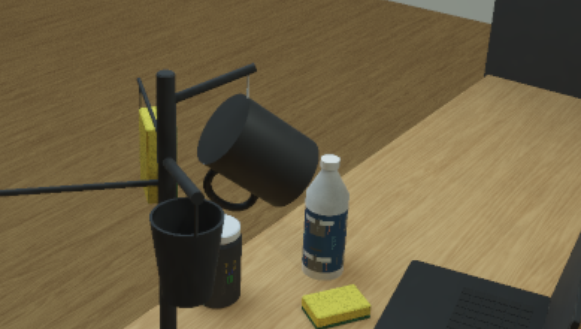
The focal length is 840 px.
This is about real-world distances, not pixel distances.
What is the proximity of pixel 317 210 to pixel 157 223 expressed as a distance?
48.6 centimetres

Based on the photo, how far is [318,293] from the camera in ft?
4.300

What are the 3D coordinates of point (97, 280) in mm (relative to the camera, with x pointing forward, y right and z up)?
(2820, -640, -382)

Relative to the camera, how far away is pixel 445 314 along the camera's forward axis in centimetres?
130.1

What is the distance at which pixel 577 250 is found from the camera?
122.4 centimetres

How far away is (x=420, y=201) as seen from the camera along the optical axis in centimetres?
162.9

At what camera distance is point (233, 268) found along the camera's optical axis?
1278 mm

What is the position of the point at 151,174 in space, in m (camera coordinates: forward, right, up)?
(1.081, -0.179, -0.012)

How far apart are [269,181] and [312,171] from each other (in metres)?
0.054

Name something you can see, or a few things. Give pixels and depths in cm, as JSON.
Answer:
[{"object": "cup", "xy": [187, 253], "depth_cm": 84.0}, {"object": "bottle", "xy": [326, 223], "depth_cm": 133.4}, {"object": "mug", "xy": [256, 154], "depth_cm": 93.0}]

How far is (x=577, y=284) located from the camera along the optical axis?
1058 mm

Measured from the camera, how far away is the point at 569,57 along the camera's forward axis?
6.911 feet

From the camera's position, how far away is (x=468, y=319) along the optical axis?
129.3 cm
